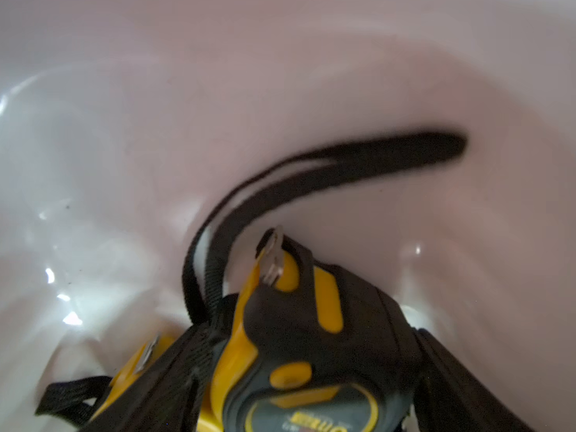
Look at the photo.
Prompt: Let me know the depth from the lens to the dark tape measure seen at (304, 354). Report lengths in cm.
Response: 7.0 centimeters

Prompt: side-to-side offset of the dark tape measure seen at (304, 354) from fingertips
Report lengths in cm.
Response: left by 0.2 centimeters

